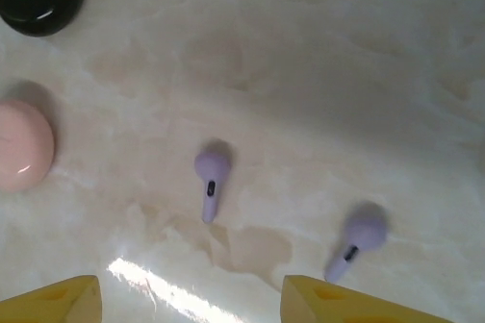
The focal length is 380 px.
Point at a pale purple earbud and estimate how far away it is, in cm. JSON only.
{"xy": [213, 166], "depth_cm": 17.0}
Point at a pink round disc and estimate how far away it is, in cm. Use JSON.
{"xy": [12, 137], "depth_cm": 19.2}
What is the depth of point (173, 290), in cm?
18.9
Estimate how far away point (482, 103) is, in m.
0.145
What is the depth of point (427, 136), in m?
0.152
